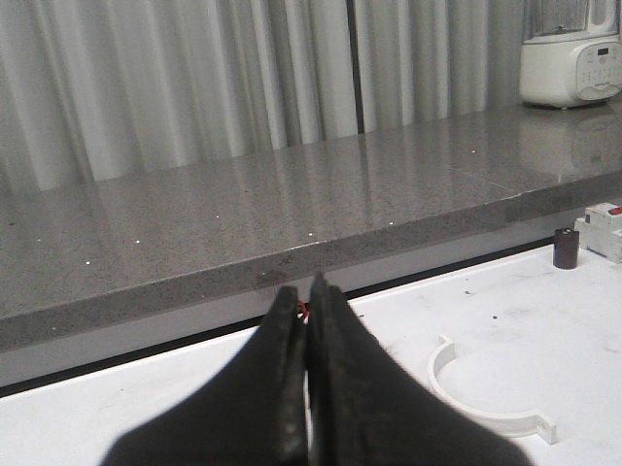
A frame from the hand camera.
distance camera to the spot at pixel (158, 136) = 116 cm
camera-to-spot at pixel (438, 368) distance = 50 cm
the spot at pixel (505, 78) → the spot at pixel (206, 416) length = 149 cm
